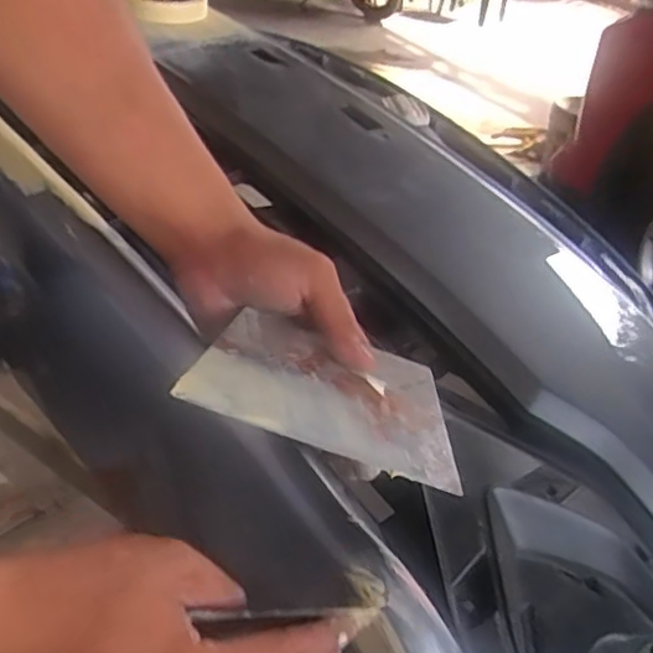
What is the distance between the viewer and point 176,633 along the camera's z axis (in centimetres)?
27.6

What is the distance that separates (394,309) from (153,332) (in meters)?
0.181

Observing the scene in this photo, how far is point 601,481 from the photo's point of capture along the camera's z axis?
49.1cm

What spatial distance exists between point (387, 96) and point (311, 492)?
65.7 cm

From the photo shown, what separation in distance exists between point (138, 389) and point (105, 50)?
240 mm

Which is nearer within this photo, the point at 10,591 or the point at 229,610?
the point at 10,591

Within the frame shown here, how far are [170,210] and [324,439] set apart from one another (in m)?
0.152

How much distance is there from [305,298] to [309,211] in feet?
0.731

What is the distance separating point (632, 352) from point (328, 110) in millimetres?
424

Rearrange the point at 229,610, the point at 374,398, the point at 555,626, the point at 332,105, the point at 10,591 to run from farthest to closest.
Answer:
1. the point at 332,105
2. the point at 555,626
3. the point at 374,398
4. the point at 229,610
5. the point at 10,591

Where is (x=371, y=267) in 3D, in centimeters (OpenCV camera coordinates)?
(3.4, -4.5, 57.0)

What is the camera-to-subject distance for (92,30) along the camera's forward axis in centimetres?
38.9

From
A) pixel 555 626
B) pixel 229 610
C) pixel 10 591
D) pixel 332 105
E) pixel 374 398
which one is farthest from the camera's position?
pixel 332 105

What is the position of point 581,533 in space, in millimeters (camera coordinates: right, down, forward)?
(163, 132, 456)

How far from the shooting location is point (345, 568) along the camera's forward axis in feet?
1.170

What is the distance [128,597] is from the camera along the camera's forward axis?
10.76 inches

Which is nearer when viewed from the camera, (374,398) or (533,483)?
(374,398)

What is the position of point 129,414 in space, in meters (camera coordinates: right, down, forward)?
(-0.154, 0.070, 0.571)

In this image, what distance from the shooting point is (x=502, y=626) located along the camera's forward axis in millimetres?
401

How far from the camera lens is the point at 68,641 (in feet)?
0.871

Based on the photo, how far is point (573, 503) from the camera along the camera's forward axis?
0.465 meters

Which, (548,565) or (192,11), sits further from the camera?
(192,11)

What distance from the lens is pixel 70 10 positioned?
38.3cm
